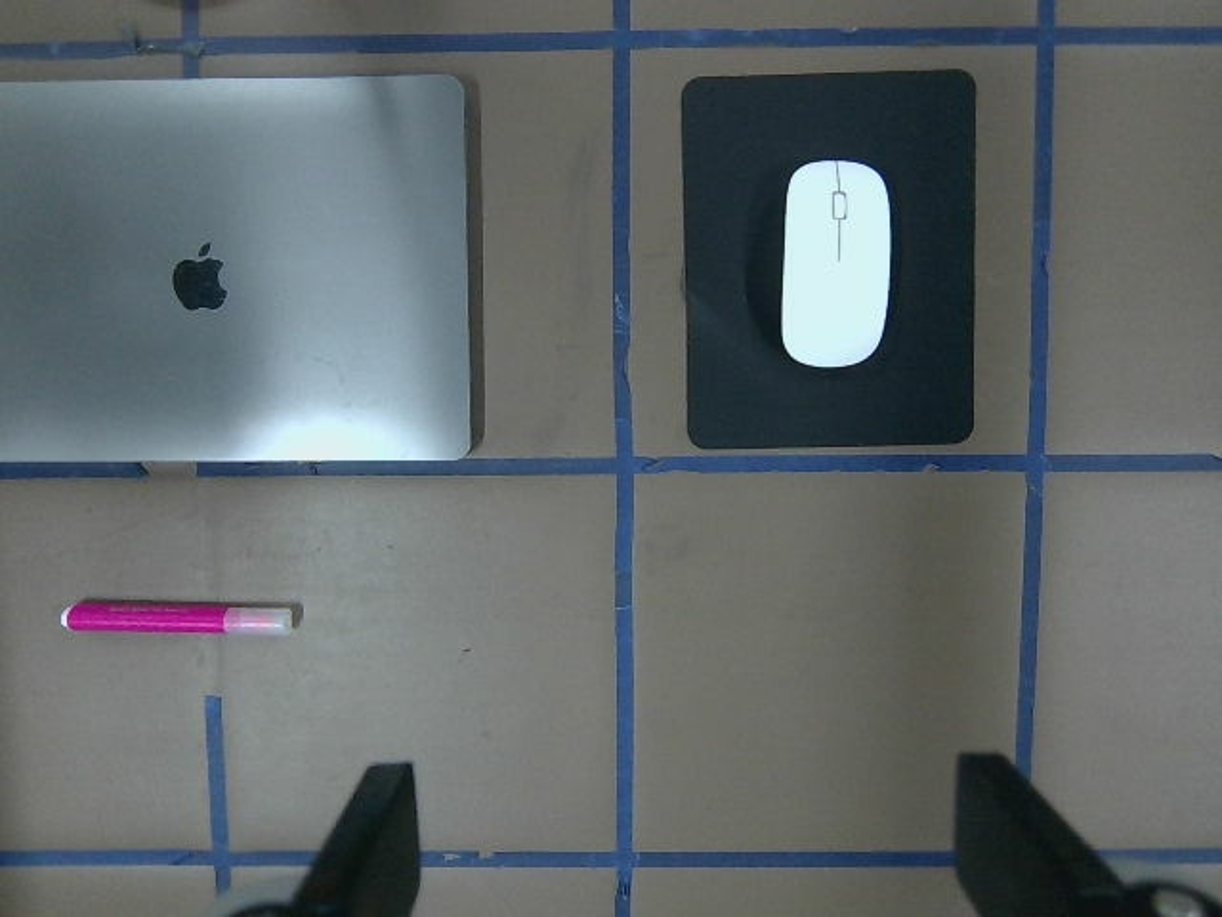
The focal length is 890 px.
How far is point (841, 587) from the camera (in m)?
0.52
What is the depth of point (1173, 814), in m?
0.53
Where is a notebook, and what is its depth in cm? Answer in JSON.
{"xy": [235, 256], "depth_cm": 50.3}
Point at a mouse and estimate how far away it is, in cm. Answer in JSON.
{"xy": [837, 205], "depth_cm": 48.4}
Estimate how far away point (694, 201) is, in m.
0.51
